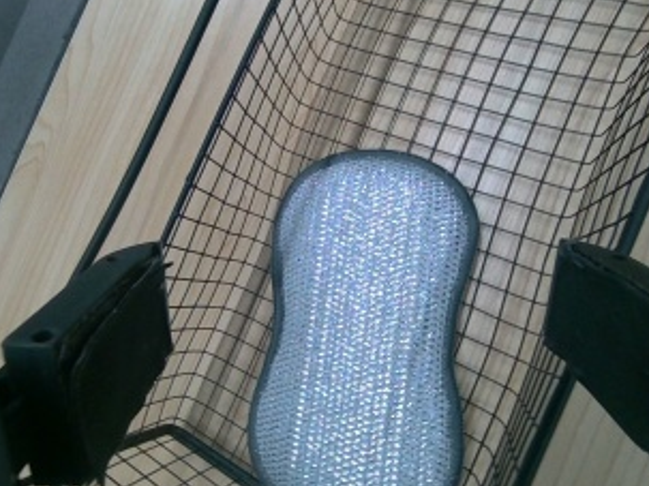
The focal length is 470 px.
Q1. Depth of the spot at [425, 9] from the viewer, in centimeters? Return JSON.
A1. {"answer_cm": 24.5}

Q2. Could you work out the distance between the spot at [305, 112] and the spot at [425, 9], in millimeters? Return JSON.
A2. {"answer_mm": 82}

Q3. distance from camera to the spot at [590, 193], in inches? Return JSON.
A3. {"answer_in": 8.1}

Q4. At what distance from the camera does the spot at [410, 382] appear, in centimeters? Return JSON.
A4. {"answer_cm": 20.5}

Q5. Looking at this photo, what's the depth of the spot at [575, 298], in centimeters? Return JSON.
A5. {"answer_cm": 9.3}

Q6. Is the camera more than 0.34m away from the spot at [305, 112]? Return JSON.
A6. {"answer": false}

